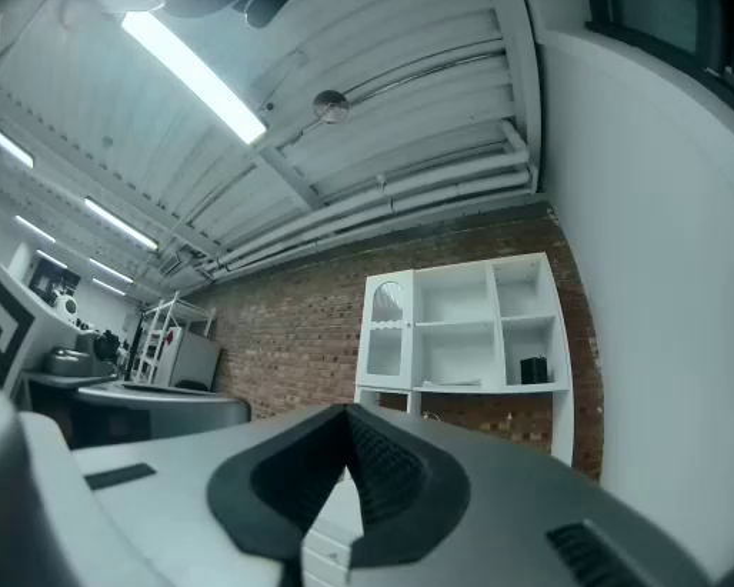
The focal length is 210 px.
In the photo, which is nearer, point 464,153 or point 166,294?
point 464,153

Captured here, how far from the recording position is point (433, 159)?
1537mm

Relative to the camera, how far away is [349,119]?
1318 millimetres

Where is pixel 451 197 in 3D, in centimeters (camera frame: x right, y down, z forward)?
(59.4, -66.2, 140.1)

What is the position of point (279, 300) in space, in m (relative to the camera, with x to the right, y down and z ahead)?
(-0.925, 0.073, 2.168)

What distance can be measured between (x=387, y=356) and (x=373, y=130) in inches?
60.88

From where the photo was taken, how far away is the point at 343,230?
1.904 metres

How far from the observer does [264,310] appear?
7.275 feet

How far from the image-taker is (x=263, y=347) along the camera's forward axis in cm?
197.6

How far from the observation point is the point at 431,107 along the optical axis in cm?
119.2

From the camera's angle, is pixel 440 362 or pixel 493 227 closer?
pixel 440 362

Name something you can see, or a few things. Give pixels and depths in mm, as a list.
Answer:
- small black box [533,369]: 787 mm

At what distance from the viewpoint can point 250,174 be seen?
5.720 ft

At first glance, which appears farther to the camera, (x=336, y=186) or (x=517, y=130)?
(x=336, y=186)

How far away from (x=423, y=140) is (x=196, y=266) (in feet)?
11.385

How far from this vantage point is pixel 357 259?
1.895m

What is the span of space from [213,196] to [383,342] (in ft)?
7.752

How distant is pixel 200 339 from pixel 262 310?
0.835m
